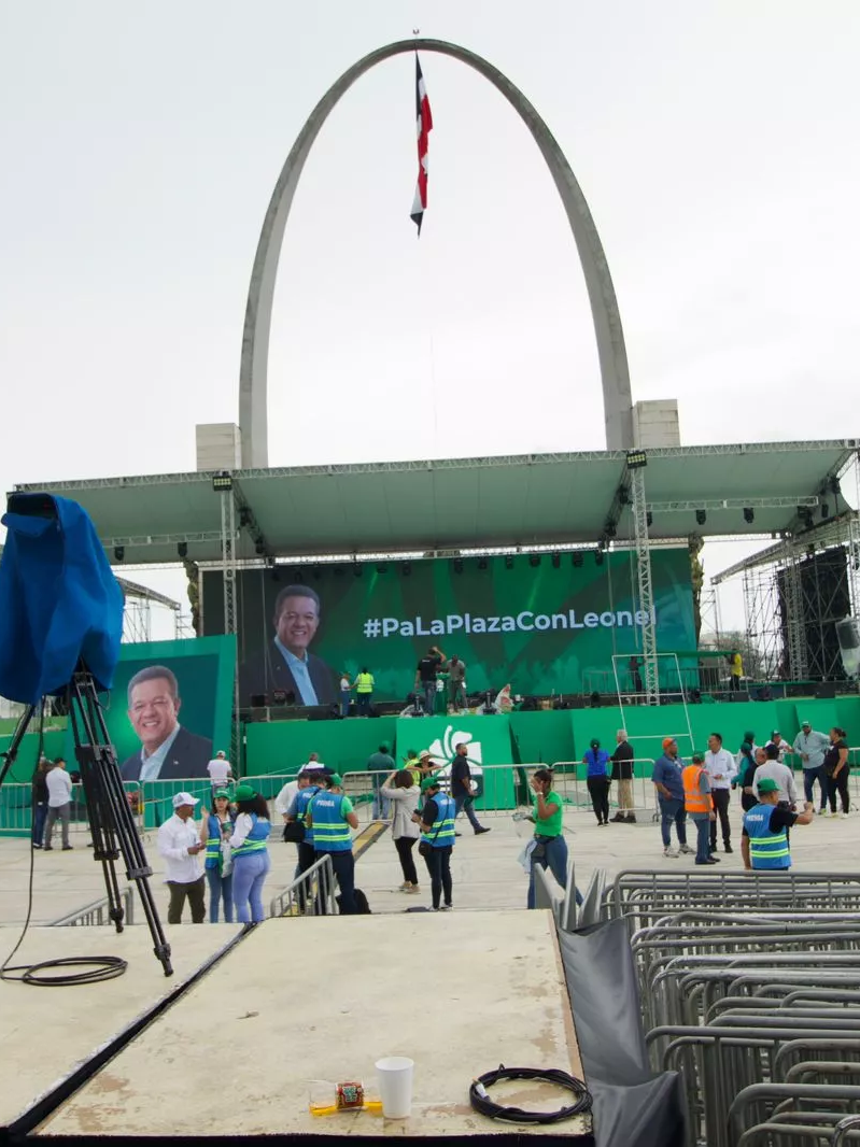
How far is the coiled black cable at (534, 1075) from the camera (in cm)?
251.2
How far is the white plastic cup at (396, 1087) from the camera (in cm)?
246.3
